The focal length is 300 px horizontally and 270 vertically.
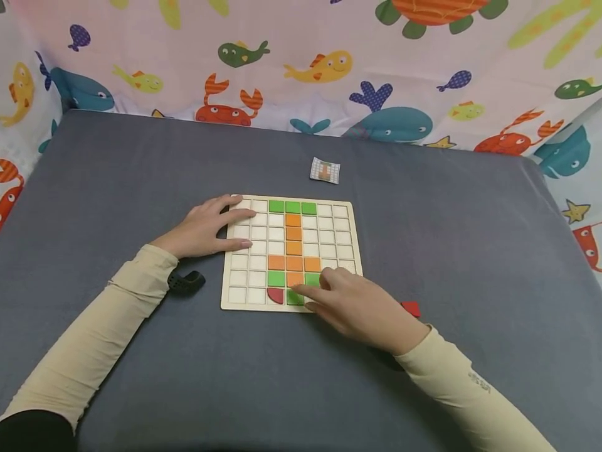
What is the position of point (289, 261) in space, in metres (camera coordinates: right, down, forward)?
(-0.020, 0.064, 0.486)

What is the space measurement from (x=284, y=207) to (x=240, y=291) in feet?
0.599

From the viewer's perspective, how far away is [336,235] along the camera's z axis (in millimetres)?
531

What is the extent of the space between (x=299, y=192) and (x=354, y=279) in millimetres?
227

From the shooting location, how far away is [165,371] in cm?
37.9

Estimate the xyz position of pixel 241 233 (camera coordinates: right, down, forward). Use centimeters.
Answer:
(-10.0, 1.4, 49.6)

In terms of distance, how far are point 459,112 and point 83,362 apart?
756 mm

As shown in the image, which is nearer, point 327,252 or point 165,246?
point 165,246

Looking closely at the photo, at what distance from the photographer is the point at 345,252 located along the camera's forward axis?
518mm

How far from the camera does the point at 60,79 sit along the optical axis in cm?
53.6

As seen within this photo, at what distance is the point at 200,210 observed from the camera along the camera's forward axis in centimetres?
47.6

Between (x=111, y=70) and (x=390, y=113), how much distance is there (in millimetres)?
523

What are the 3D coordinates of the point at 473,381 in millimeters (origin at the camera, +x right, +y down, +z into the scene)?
(183, 185, 350)

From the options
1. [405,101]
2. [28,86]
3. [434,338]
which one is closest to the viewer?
[434,338]

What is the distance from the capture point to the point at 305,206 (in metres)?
0.549

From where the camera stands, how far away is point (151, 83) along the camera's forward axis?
525mm

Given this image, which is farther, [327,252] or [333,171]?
[333,171]

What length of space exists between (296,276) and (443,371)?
22.2 centimetres

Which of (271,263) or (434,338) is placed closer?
(434,338)

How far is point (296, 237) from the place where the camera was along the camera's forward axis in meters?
0.512

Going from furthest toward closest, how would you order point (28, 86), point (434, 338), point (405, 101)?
1. point (405, 101)
2. point (28, 86)
3. point (434, 338)

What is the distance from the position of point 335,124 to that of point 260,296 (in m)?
0.415

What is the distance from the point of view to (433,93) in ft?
1.922
